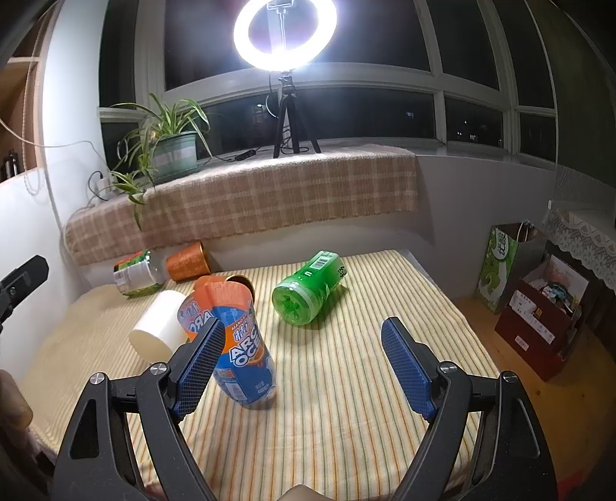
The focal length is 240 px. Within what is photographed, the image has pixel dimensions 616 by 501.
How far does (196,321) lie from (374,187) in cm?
40.7

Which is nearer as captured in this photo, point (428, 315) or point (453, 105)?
point (428, 315)

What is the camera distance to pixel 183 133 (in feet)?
1.571

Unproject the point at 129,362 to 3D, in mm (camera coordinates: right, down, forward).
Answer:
(-263, 160, 258)

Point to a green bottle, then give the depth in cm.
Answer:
(308,285), 30.5 cm

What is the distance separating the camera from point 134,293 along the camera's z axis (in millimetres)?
403

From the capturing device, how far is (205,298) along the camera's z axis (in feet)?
0.626

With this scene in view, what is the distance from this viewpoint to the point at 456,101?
3.224ft

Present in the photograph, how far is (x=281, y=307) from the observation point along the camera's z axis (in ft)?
1.035

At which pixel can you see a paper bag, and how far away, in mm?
[501,266], 496 mm

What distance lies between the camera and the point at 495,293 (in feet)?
1.722

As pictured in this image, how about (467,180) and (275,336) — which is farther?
(467,180)

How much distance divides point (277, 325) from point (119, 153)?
40.84 inches

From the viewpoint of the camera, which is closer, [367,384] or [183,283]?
[367,384]

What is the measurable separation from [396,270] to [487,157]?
1488mm

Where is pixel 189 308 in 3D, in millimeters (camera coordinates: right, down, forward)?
(-98, 45, 183)

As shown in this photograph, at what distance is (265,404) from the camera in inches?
8.46

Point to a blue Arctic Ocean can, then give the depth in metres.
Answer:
(241, 347), 0.175 metres

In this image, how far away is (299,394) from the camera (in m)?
0.225

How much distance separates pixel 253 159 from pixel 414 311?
1.614 feet
